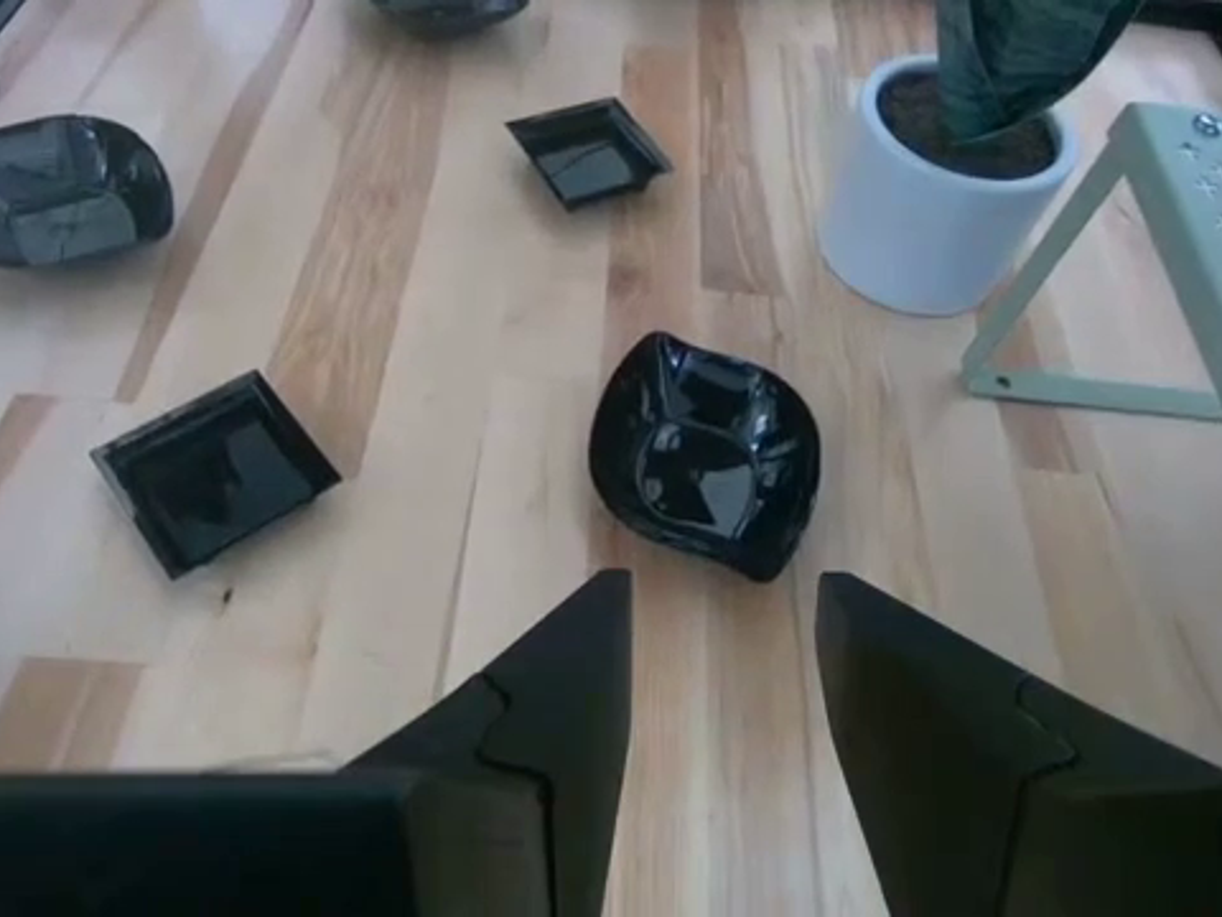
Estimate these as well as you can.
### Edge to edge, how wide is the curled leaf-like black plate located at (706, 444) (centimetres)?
9

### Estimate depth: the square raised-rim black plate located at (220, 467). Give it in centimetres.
30

